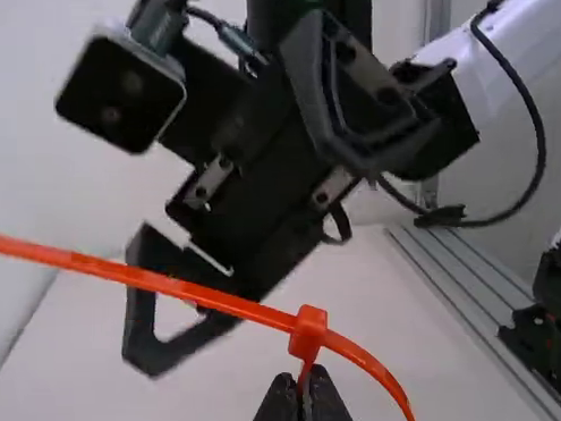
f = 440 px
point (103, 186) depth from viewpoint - 899 mm
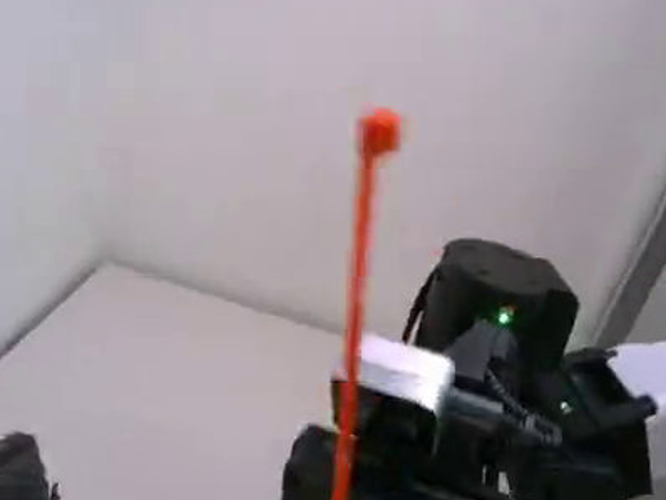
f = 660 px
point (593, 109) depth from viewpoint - 889 mm
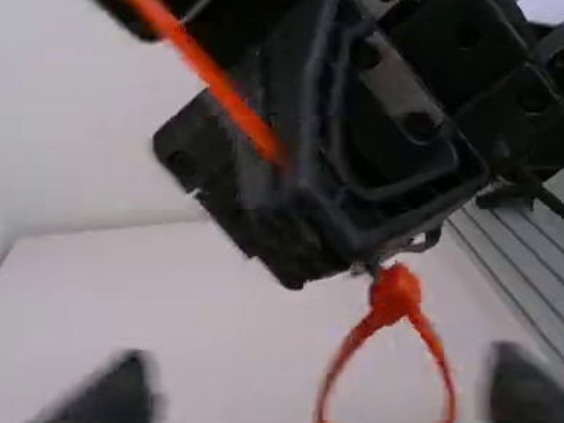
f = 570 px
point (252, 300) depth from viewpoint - 752 mm
